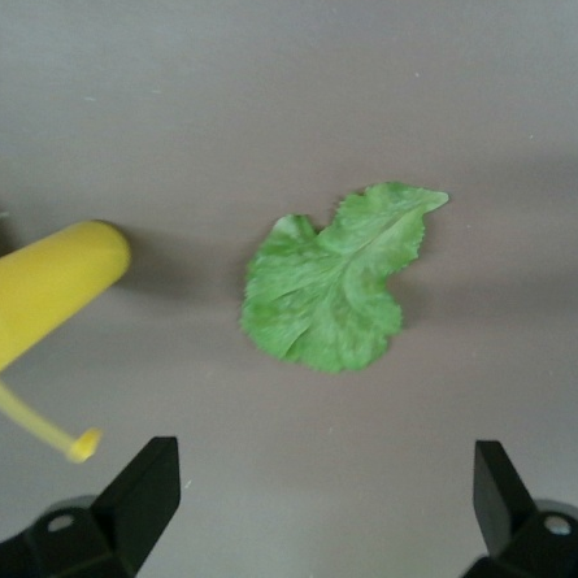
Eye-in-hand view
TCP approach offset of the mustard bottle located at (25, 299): 9 centimetres.
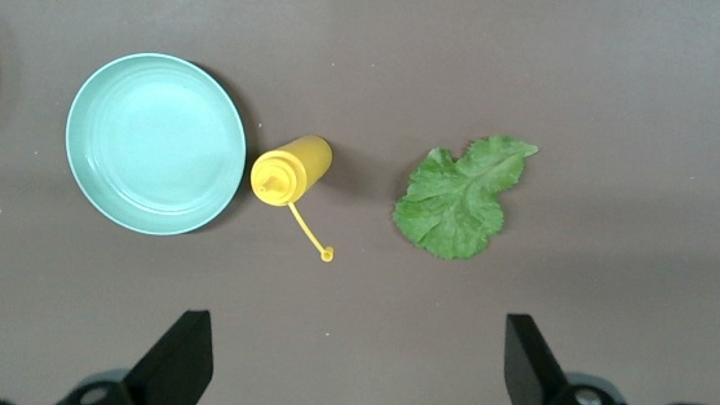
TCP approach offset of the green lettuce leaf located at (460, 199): 38 centimetres.
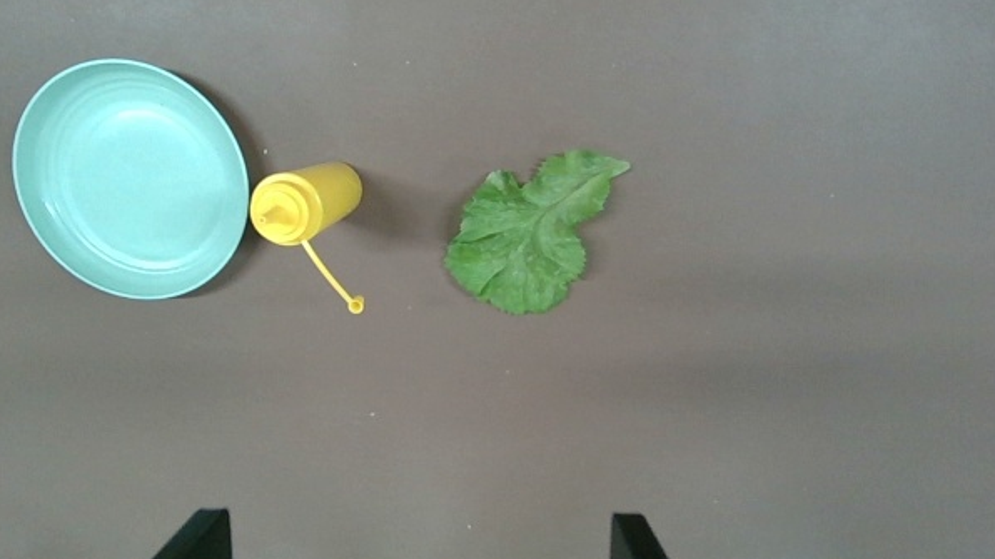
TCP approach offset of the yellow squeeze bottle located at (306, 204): 26 centimetres.
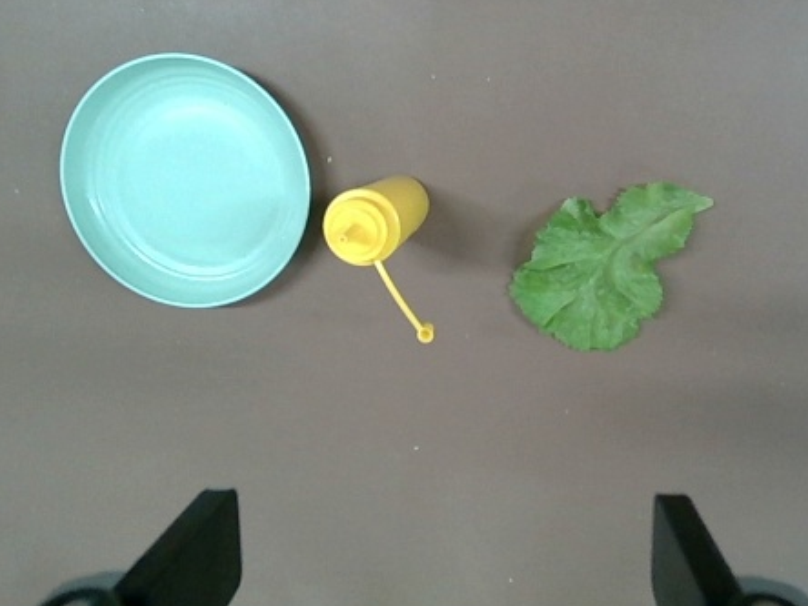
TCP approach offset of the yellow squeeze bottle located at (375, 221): 26 centimetres.
